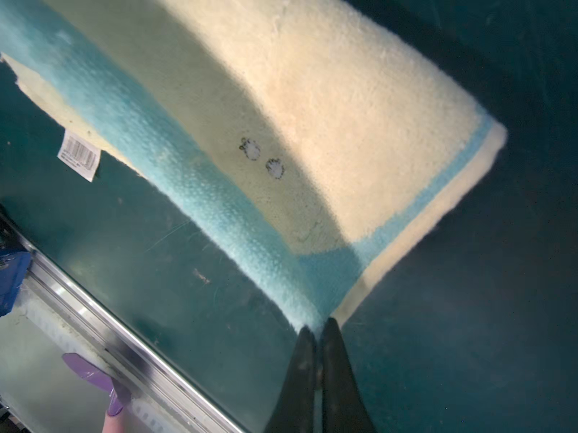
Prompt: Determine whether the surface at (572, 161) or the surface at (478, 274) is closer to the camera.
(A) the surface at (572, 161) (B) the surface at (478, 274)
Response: (A) the surface at (572, 161)

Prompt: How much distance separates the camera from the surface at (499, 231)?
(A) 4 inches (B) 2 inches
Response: (A) 4 inches

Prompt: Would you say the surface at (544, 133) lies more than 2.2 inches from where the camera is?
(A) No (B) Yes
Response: (B) Yes

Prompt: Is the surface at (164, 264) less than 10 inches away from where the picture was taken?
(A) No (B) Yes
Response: (B) Yes

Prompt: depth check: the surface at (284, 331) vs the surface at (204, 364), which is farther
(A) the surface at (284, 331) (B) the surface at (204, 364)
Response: (B) the surface at (204, 364)

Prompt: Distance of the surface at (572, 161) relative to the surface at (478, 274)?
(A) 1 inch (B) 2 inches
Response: (B) 2 inches

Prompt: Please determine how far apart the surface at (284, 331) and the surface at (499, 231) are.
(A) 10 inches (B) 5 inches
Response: (B) 5 inches

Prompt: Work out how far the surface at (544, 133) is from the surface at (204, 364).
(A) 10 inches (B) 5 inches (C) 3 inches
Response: (A) 10 inches

